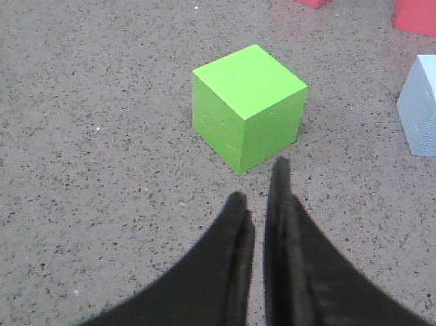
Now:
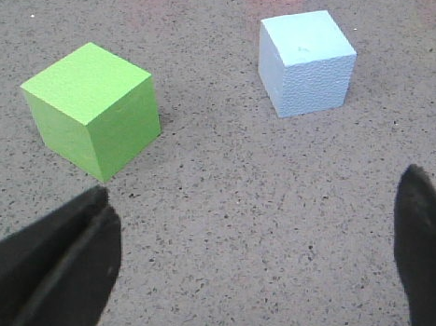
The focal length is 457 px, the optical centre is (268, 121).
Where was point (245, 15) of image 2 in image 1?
[390, 45]
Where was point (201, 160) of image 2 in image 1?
[329, 177]
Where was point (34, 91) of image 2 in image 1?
[204, 79]
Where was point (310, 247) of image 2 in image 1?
[428, 295]
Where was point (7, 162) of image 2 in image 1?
[158, 134]
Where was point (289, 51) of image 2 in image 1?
out of view
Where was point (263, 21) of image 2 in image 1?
[420, 57]
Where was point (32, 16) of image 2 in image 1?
[196, 7]
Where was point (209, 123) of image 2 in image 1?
[341, 143]
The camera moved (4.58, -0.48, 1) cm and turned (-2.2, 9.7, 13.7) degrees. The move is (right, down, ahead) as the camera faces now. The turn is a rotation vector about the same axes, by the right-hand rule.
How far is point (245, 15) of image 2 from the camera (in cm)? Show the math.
Same point in image 1: (390, 45)
Lens distortion: small
Corrected for the turn = (390, 45) rotated by (2.2, -9.7, -13.7) degrees = (288, 12)
Disparity in x = 288 − 245 = 43 px
Pixels from centre = 288 − 268 = 20 px
Depth = (focal length × move right − pixels from centre × move ahead) ÷ disparity = (457 × 4.58 − 20 × 1) ÷ 43 = (2093.06 − 20) ÷ 43 = 2073.06 ÷ 43 = 48.2 cm
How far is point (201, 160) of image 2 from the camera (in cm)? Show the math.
Same point in image 1: (329, 177)
Lens distortion: small
Corrected for the turn = (329, 177) rotated by (2.2, -9.7, -13.7) degrees = (261, 152)
Disparity in x = 261 − 201 = 60 px
Pixels from centre = 261 − 268 = -7 px
Depth = (focal length × move right − pixels from centre × move ahead) ÷ disparity = (457 × 4.58 − (-7) × 1) ÷ 60 = (2093.06 − (-7)) ÷ 60 = 2100.06 ÷ 60 = 35.0 cm
